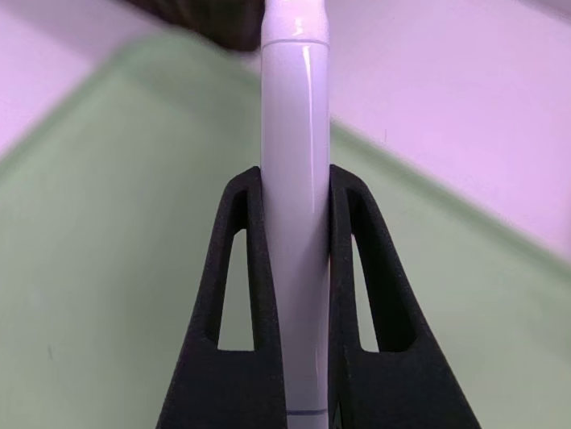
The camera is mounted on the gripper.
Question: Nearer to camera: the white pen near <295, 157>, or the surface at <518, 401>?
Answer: The white pen near <295, 157> is closer.

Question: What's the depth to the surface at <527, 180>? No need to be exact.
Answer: Approximately 298mm.

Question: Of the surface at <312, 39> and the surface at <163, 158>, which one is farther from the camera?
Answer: The surface at <163, 158> sits farther back.

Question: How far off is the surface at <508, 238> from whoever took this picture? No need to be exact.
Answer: Depth: 274mm.

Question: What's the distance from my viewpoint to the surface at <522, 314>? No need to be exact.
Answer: It's roughly 261mm from the lens.

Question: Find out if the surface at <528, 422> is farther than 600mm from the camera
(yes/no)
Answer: no

